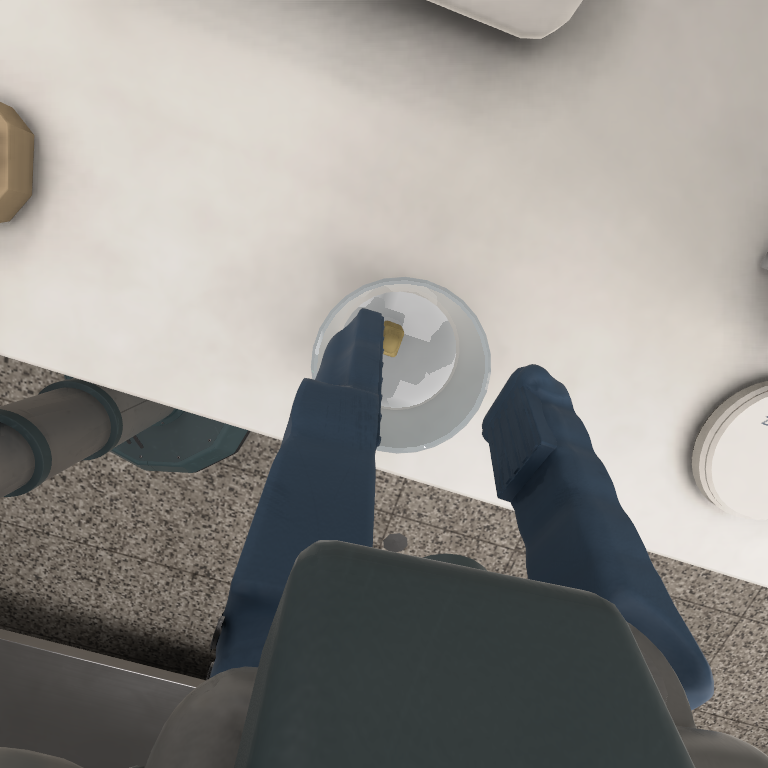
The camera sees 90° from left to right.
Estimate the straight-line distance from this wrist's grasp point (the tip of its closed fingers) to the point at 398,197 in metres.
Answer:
0.120

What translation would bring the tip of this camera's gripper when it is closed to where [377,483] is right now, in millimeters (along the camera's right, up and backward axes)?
(-18, -344, -1111)

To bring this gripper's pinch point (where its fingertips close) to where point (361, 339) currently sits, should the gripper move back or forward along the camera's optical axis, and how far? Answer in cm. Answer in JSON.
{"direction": "back", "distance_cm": 3.0}

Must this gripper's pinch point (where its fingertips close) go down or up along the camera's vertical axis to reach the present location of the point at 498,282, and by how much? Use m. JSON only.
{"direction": "up", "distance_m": 0.049}

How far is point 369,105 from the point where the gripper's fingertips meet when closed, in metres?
0.153

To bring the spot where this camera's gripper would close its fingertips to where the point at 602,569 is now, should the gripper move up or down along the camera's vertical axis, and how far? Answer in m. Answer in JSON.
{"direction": "down", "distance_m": 0.053}

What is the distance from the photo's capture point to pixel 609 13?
0.199 metres

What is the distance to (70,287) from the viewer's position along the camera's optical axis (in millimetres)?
234

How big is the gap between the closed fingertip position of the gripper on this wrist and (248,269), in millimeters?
126

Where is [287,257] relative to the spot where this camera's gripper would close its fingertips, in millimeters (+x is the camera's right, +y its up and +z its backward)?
(-54, 63, -80)

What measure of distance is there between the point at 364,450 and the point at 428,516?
4.253 ft

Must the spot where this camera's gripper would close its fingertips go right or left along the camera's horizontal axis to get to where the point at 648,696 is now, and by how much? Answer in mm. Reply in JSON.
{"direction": "right", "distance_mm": 24}

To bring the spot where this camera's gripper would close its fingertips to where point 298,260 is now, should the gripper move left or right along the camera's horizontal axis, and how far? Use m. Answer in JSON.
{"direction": "left", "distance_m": 0.048}

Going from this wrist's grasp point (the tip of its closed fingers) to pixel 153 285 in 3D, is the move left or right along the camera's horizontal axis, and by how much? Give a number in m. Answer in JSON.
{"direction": "left", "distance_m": 0.138}

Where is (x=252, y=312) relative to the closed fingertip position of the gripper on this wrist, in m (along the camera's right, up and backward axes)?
(-0.078, 0.031, -0.088)

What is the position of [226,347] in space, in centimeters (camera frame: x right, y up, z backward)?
(-10.1, 2.3, -24.3)

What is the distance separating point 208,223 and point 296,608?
247 millimetres

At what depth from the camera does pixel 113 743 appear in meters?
1.281

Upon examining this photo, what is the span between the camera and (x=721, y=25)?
0.658ft

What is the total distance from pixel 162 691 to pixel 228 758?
1.681 meters
